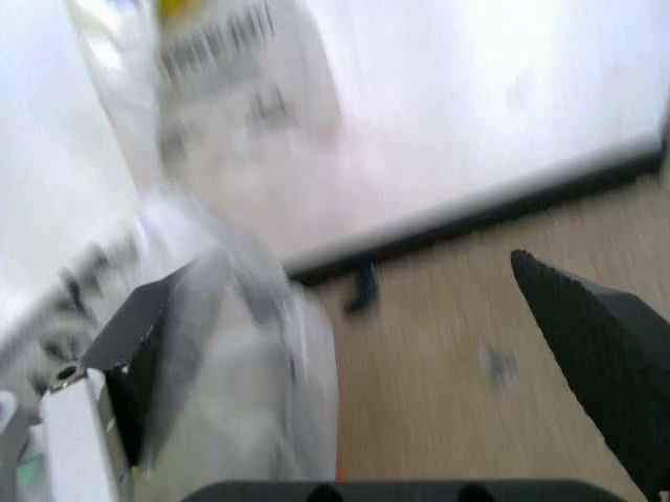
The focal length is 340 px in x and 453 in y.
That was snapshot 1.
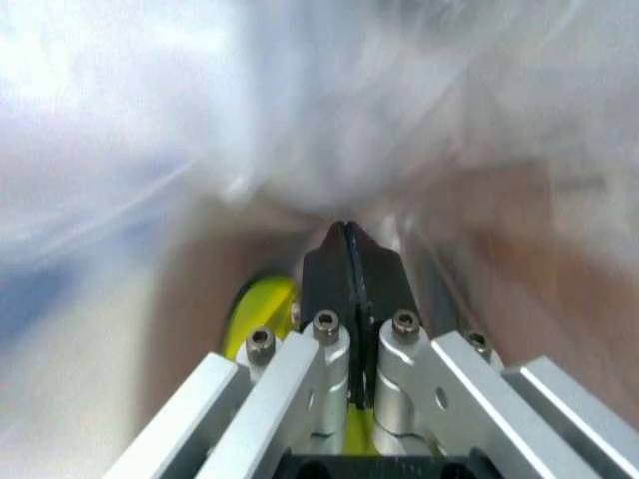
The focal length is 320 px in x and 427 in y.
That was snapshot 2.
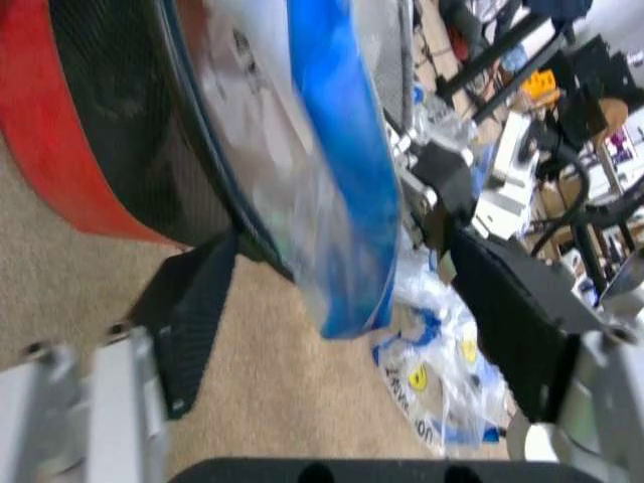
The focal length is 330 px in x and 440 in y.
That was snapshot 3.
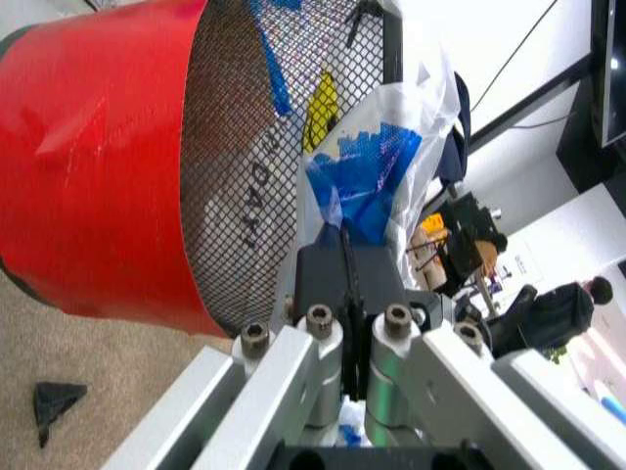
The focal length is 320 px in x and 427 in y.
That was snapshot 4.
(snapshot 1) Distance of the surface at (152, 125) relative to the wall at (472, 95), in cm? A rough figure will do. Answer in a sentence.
That's roughly 35 centimetres.
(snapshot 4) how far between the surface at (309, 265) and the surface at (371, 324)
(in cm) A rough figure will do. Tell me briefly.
~3 centimetres
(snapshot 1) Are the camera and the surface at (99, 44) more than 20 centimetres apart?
yep
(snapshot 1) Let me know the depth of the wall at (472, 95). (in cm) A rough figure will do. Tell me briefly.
About 39 centimetres.
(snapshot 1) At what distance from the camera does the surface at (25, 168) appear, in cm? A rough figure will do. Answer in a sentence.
That's 42 centimetres.
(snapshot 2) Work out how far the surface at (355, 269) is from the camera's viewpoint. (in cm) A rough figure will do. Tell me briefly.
Depth: 11 centimetres.
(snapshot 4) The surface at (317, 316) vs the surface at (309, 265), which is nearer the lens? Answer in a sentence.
The surface at (317, 316) is nearer.
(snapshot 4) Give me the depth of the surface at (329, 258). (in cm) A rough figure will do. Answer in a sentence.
It's about 12 centimetres away.
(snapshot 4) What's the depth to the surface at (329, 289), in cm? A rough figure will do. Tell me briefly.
10 centimetres.
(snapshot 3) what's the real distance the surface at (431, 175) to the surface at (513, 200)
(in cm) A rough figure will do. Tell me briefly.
~6 centimetres
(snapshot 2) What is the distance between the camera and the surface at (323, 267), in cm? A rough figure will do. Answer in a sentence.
It's 11 centimetres away.
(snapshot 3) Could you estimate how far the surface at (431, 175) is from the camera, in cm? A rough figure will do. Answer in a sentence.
It's roughly 23 centimetres from the lens.
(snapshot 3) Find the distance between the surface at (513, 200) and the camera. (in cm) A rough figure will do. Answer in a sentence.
I'd estimate 23 centimetres.
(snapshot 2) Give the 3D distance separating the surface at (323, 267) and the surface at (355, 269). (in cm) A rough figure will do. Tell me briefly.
Best guess: 1 centimetre.
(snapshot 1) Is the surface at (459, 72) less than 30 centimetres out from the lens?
nope
